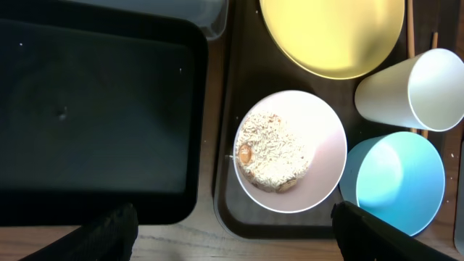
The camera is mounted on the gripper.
<question>Would the white bowl located at (309,116) survive a crop that discards the left half of the image?
[A] no
[B] yes</question>
<answer>[B]</answer>
<question>If a hand at the photo's centre retreats from the light blue bowl located at (392,181), does it go left or right?
[A] left
[B] right</question>
<answer>[A]</answer>
<question>Which side of the frame should the arm head for if it wants to avoid the black tray located at (104,66): right or left?
[A] left
[B] right</question>
<answer>[B]</answer>
